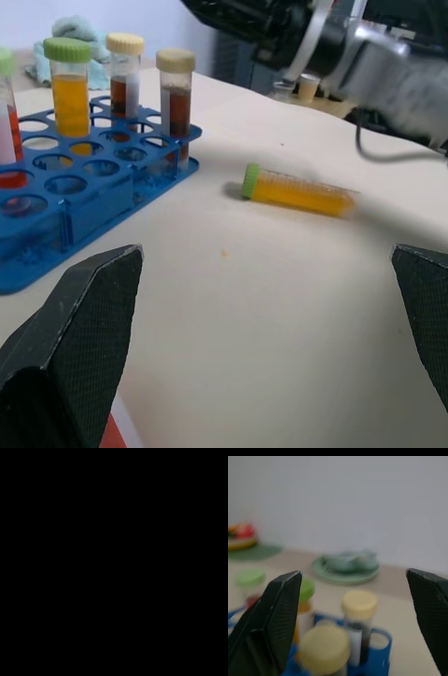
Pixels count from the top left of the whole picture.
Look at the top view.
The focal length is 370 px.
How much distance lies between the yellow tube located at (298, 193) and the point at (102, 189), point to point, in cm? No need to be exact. 18 centimeters
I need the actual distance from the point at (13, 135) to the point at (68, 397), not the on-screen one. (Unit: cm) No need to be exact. 26 centimeters
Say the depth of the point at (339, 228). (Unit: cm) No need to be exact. 35 centimeters
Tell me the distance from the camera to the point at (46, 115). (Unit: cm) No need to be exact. 34 centimeters
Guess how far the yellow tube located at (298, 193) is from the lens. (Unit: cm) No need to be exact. 36 centimeters
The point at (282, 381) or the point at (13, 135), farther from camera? The point at (13, 135)
